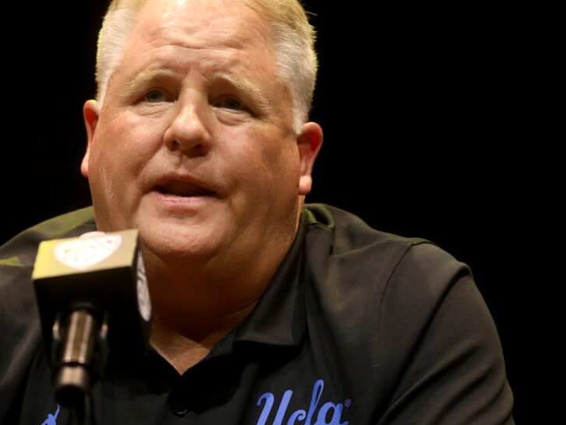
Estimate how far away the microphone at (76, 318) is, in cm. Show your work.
Opposite edges: (43, 241), (74, 405)
Actual span parallel to the image plane ≈ 12.5 cm
Apparent span = sqrt((74 - 43)^2 + (405 - 241)^2) = 167 px
Focal length ≈ 4680 px
Depth = focal length * actual span / apparent span = 4680 * 12.5 / 167 = 350.3 cm
